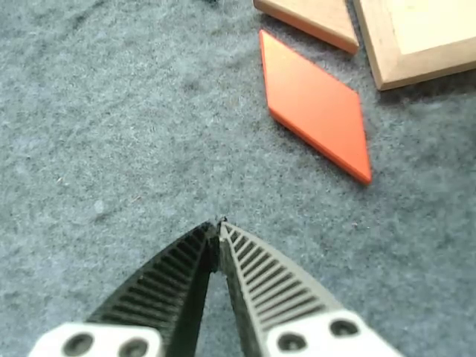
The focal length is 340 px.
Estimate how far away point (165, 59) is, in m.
0.154
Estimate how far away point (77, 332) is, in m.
0.074
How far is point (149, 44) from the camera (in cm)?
15.6
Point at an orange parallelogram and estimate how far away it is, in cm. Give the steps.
Position in the image: (316, 104)
Edges: (294, 134), (336, 78)
Size in pixels = sqrt((336 - 294)^2 + (134 - 78)^2) = 70 px
Physical size ≈ 2.7 cm
Depth = focal length * physical size / size in pixels = 340 * 2.7 / 70 = 13.1 cm
